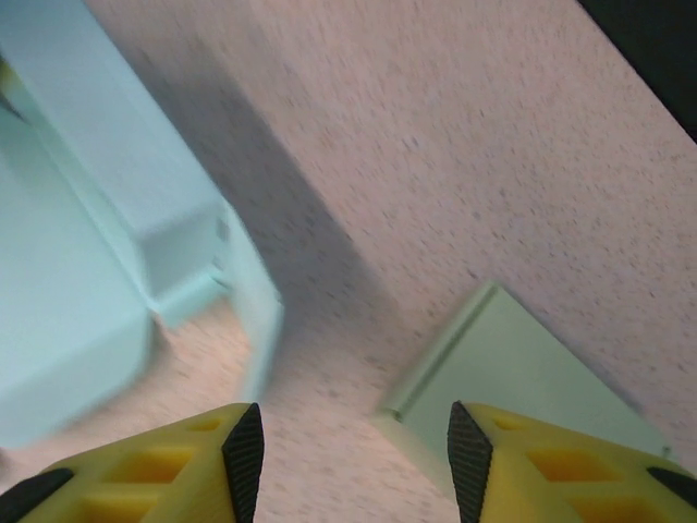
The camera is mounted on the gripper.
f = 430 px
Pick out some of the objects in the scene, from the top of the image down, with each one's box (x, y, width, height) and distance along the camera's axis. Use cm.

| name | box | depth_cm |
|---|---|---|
| light blue open box | [0, 0, 283, 448] | 22.6 |
| light green box | [375, 282, 296, 215] | 24.5 |

